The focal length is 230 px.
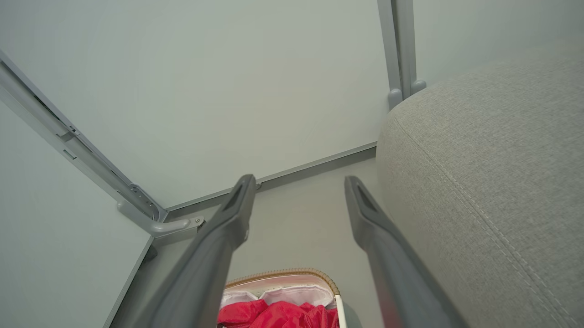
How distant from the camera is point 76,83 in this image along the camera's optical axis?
0.615m

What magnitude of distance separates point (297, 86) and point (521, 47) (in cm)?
61.8

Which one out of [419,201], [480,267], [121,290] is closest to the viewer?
[480,267]

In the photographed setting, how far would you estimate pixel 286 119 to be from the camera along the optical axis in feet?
2.313

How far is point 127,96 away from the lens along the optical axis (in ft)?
2.127

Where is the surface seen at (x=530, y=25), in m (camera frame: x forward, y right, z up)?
(0.533, 0.618, 0.408)

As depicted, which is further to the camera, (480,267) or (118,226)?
(118,226)

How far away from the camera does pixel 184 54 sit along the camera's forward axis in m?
0.584

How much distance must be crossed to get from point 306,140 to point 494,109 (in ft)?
1.743

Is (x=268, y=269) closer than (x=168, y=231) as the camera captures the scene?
Yes

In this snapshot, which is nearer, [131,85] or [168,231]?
[131,85]

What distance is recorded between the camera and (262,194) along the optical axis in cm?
92.1

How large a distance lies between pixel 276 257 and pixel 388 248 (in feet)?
2.103

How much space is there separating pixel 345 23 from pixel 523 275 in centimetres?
60.6

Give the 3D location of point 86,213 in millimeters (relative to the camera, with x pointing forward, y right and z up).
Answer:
(642, -621, -97)

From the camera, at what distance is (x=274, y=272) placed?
0.458 m

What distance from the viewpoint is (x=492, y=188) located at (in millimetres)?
214

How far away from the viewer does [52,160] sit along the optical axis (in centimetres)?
59.2

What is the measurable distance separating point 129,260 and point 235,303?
1.656 ft

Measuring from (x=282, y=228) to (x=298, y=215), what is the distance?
70 mm

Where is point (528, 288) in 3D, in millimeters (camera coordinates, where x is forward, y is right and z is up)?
(162, 182, -83)

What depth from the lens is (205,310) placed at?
61mm

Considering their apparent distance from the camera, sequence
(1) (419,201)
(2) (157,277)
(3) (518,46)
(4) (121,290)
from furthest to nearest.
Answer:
(2) (157,277) → (4) (121,290) → (3) (518,46) → (1) (419,201)
